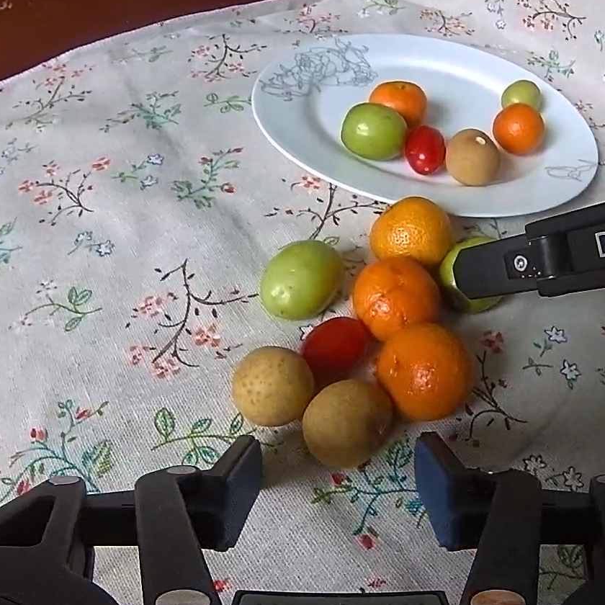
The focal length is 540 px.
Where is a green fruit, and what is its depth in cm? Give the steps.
Location: (302, 276)
Edges: (291, 319), (311, 240)
Size in pixels = √((311 - 291)² + (319 - 240)²) = 81 px
Real size ≈ 3.1 cm
Distance from the camera = focal length × real size / size in pixels = 540 × 3.1 / 81 = 20.7 cm
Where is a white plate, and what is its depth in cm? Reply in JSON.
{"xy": [302, 96], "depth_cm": 29.5}
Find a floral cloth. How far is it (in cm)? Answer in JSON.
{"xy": [18, 292], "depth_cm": 20.7}
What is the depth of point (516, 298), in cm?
22.1
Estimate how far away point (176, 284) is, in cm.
21.4
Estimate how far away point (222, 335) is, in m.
0.20
